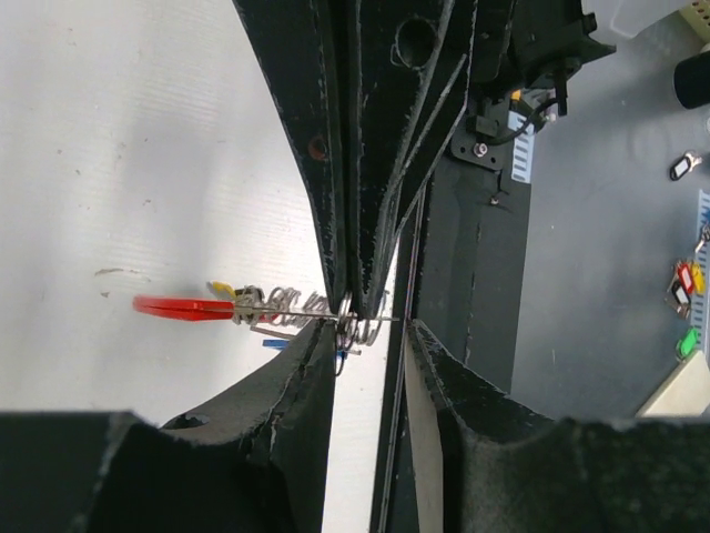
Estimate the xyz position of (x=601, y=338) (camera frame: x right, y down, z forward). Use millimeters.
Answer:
(303, 88, 575)

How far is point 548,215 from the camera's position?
539mm

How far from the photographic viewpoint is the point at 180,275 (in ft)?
1.20

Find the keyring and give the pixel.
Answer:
(182, 308)

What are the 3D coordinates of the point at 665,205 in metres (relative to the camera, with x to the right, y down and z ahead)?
(0.425, -0.083, 0.638)

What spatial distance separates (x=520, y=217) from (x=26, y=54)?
451mm

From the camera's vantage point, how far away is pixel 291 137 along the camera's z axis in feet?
0.38

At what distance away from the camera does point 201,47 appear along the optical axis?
0.38m

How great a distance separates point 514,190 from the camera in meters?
0.52

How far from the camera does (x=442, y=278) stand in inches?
18.55

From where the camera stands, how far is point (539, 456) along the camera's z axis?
3.7 cm

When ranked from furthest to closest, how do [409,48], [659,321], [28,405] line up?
[659,321] → [28,405] → [409,48]

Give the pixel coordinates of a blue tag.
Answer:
(275, 343)

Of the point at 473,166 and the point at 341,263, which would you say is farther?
the point at 473,166

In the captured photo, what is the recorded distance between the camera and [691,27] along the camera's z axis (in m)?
0.68

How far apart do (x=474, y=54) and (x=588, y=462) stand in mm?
135

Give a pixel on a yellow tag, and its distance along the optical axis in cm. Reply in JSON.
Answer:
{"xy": [220, 288], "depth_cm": 37.6}

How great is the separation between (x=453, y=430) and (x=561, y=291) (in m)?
0.53

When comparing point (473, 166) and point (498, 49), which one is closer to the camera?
point (498, 49)

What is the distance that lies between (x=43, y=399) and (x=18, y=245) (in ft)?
0.34
